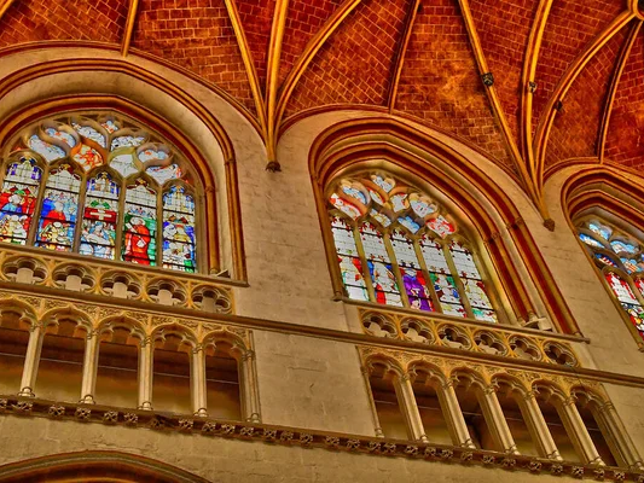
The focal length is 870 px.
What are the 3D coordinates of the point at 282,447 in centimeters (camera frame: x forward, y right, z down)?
(826, -38, 195)

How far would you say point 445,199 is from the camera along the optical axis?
48.6 feet

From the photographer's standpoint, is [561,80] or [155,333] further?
[561,80]

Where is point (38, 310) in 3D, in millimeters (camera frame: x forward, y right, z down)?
(8958, -2925, 716)

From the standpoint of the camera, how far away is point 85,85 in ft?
45.0

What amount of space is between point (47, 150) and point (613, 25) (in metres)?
10.3

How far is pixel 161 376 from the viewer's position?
9391mm

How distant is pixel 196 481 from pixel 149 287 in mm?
3100

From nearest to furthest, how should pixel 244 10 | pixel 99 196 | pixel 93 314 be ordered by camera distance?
1. pixel 93 314
2. pixel 99 196
3. pixel 244 10

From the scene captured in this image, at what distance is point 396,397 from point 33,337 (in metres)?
3.99

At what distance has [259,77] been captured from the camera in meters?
14.4

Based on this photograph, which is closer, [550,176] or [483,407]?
[483,407]

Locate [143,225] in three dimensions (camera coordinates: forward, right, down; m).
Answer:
(11.89, -2.44, -0.22)

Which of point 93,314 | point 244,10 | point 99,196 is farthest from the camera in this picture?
point 244,10

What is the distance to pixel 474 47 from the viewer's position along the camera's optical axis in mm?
15650

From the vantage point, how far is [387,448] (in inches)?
339

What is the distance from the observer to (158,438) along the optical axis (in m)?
7.93

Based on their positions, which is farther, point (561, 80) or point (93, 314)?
point (561, 80)

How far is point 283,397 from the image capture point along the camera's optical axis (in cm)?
888

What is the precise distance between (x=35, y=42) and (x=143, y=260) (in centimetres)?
458

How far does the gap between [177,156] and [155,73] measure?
4.95 feet

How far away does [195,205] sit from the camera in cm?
1280

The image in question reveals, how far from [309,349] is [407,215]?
5.17 metres
